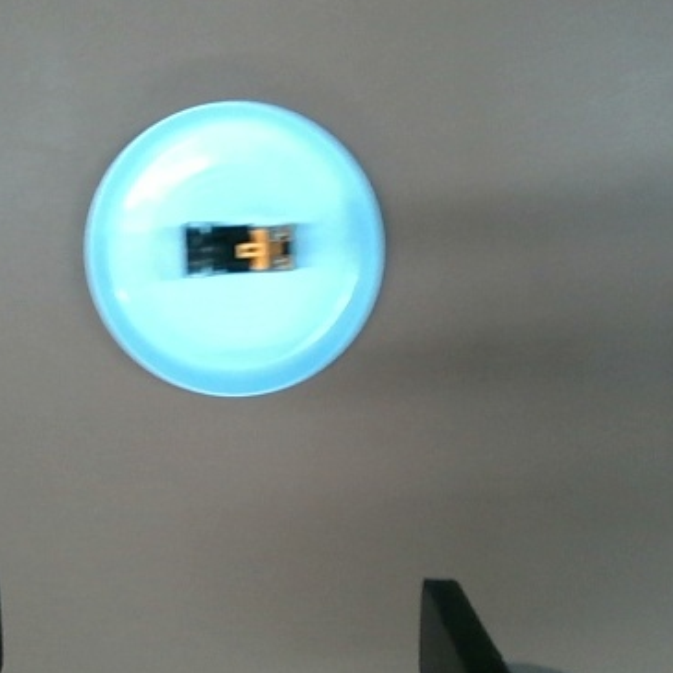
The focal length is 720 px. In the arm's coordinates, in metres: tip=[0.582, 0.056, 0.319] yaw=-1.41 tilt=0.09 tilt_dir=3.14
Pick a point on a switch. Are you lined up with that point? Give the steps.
Switch: at (244, 251)
Where the gripper would land: (246, 355)
Error right in the image ≈ 0.001 m
Error up in the image ≈ 0.071 m
Image right, in the arm's axes = (cos(yaw), sin(yaw)) = (cos(-1.41), sin(-1.41)) = (0.160, -0.987)
Image up, in the arm's axes = (-sin(yaw), cos(yaw)) = (0.987, 0.160)
Move = error right * image right + error up * image up = 0.001 * (0.160, -0.987) + 0.071 * (0.987, 0.160) = (0.070, 0.010) m
Target = tip + move = (0.582, 0.056) + (0.070, 0.010) = (0.652, 0.066) m
Distance to move = sqrt(0.070^2 + 0.010^2) = 0.071 m
Lined up (within 0.02 m)? 0.071 >= 0.02, so no
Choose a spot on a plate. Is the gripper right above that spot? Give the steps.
Plate: at (144, 319)
Where the gripper would land: (246, 355)
Error right in the image ≈ -0.067 m
Error up in the image ≈ 0.026 m
Image right, in the arm's axes = (cos(yaw), sin(yaw)) = (cos(-1.41), sin(-1.41)) = (0.160, -0.987)
Image up, in the arm's axes = (-sin(yaw), cos(yaw)) = (0.987, 0.160)
Move = error right * image right + error up * image up = -0.067 * (0.160, -0.987) + 0.026 * (0.987, 0.160) = (0.015, 0.070) m
Target = tip + move = (0.582, 0.056) + (0.015, 0.070) = (0.597, 0.126) m
Distance to move = sqrt(0.015^2 + 0.070^2) = 0.072 m
Lined up (within 0.02 m)? 0.072 >= 0.02, so no
